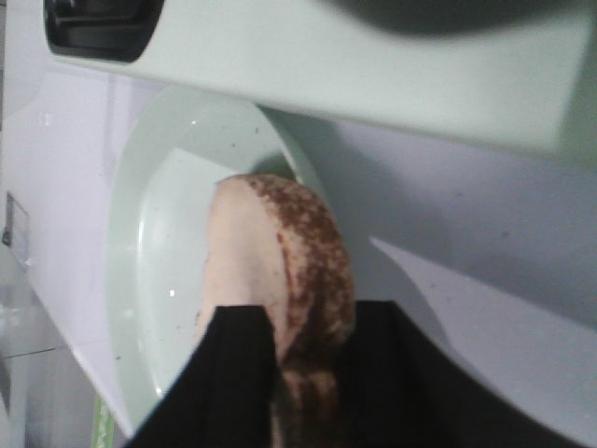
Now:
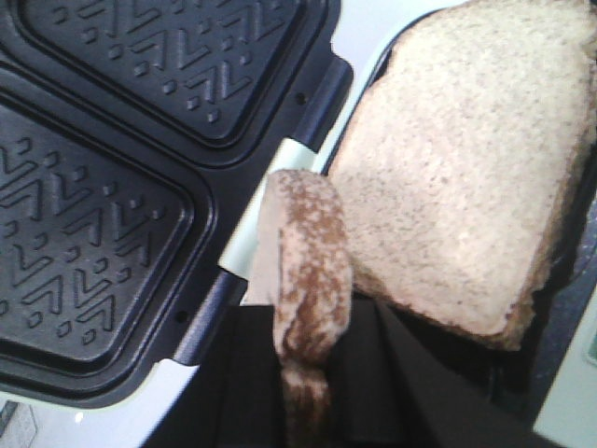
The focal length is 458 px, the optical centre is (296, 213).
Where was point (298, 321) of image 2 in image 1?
moved
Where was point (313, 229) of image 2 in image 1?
moved
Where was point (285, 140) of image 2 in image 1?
out of view
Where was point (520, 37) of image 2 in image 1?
out of view
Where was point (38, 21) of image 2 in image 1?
out of view
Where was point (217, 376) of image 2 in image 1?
on the gripper
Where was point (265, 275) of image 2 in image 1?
moved
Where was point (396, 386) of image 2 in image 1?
on the gripper
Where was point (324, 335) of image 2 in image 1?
moved
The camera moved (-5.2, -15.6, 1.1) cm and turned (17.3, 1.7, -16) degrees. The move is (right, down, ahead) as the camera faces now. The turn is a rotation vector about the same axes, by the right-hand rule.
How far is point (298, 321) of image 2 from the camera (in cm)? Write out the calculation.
Match in image 1: it moved, so can't triangulate
Depth by eye ≈ 10.2 cm
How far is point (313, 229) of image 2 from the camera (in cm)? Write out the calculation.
Match in image 1: it moved, so can't triangulate
Depth by eye ≈ 11.0 cm
